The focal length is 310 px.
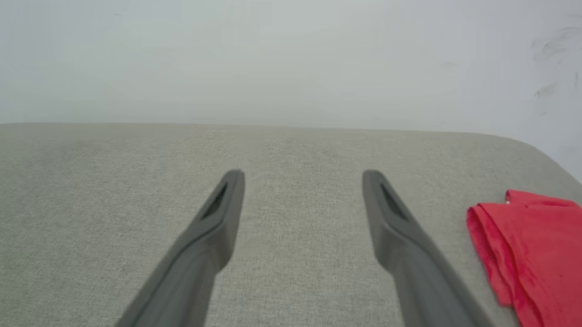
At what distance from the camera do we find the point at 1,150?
17.98 inches

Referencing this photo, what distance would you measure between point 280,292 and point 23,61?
2.656ft

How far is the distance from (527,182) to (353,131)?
0.793ft

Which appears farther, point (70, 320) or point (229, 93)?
point (229, 93)

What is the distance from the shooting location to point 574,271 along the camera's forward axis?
22.7 cm

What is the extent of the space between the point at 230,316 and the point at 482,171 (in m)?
0.35

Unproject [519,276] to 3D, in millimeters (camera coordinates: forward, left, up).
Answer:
(228, -178, -88)

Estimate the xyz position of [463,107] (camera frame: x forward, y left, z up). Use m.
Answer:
(0.619, -0.359, 0.116)

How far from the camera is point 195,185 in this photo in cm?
36.0

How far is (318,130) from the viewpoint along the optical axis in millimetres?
497

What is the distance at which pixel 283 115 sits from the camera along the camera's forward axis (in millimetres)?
668

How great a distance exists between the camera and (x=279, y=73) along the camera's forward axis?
24.42 inches

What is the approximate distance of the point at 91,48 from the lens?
0.64 m

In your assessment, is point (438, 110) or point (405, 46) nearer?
point (405, 46)

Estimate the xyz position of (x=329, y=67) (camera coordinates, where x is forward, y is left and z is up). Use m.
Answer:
(0.603, -0.078, 0.193)

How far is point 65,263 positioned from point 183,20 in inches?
19.06

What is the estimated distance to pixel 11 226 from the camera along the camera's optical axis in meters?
0.31

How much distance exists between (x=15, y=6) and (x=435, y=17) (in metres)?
0.84

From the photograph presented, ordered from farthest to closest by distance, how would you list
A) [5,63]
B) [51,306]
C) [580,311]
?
[5,63]
[51,306]
[580,311]

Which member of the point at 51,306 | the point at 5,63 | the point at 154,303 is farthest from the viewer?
the point at 5,63

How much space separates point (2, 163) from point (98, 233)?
0.833 ft

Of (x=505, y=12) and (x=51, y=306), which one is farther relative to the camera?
(x=505, y=12)

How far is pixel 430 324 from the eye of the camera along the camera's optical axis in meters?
0.06
